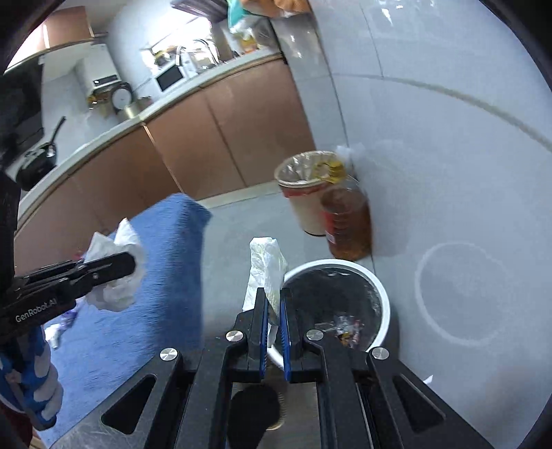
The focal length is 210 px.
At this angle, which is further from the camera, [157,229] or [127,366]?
[157,229]

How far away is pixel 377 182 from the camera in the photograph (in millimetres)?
427

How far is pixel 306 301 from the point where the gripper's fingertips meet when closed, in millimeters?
380

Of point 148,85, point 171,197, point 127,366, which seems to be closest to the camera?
point 127,366

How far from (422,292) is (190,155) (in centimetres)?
125.5

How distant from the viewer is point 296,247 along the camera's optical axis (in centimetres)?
88.8

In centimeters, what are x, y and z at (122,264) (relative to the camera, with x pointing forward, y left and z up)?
(12.8, 11.1, -1.7)

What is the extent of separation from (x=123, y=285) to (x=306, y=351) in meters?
0.148

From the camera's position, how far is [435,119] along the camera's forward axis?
11.5 centimetres

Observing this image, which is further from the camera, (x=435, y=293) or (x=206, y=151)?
(x=206, y=151)

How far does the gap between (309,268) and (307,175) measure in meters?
0.550

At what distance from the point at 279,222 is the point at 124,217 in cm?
79.6

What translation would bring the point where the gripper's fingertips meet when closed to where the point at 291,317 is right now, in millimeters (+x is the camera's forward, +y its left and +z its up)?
(-37, -7, 1)

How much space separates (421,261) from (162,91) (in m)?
1.943

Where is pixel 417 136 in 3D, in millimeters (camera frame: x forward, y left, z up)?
(163, -151, 108)

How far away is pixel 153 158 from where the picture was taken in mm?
1071

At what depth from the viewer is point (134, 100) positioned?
1247 millimetres

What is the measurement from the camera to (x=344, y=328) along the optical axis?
1.666 feet

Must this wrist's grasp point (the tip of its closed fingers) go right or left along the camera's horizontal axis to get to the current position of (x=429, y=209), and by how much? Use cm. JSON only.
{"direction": "right", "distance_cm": 16.9}

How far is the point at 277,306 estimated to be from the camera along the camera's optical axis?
0.112m

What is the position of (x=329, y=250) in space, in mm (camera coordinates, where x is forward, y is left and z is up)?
(813, -224, -38)

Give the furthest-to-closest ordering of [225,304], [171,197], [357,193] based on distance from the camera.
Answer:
[225,304]
[357,193]
[171,197]

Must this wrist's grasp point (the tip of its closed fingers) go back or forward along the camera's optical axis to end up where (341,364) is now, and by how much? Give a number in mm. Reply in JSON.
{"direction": "back", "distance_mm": 68}

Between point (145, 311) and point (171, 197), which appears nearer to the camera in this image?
point (145, 311)

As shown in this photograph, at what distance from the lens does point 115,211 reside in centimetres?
81.8

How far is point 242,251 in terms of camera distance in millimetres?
983

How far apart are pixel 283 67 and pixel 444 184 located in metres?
0.945
